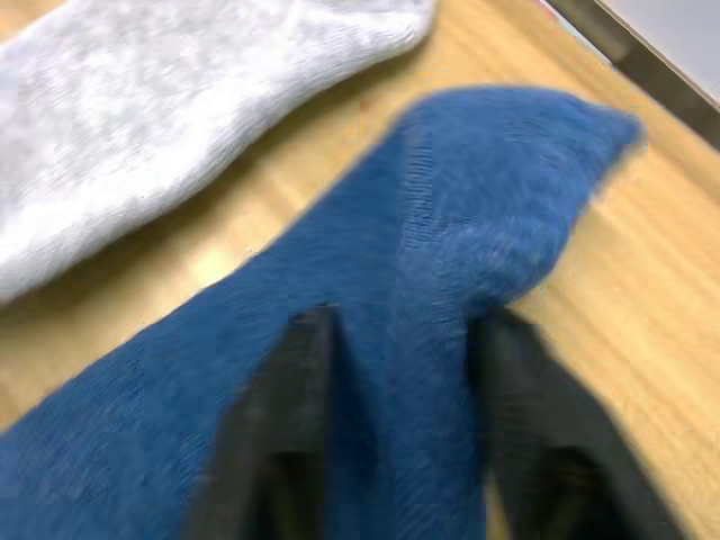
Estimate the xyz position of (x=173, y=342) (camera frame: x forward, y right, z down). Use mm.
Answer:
(98, -42, 17)

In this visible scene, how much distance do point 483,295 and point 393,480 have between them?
4.0 cm

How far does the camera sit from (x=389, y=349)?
0.088 m

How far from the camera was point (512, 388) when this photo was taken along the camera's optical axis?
0.072 m

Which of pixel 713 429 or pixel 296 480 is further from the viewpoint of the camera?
pixel 713 429

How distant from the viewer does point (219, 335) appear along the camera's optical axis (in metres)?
0.100

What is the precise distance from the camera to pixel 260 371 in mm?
76

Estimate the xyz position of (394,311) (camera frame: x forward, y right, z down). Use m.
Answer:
(0.092, 0.007, 0.009)

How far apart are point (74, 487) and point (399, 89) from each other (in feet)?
0.499

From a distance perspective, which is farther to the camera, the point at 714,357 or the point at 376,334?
the point at 714,357

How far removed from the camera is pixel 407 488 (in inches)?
3.24

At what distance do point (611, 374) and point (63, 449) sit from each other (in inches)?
5.64

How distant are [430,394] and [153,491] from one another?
2.17 inches

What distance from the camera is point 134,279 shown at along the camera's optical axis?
0.125 metres

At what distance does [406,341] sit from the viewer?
0.283 ft

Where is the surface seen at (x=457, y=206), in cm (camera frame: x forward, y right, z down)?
(10.1, 2.3, -1.4)

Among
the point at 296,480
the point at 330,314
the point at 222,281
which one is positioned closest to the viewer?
the point at 296,480

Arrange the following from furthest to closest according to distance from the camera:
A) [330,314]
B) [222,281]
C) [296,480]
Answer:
[222,281] → [330,314] → [296,480]

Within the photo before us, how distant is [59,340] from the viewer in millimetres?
119

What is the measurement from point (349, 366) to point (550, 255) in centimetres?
4.6

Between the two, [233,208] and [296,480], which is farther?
[233,208]

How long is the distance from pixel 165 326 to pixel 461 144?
0.086m

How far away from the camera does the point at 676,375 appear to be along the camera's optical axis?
13.1 cm
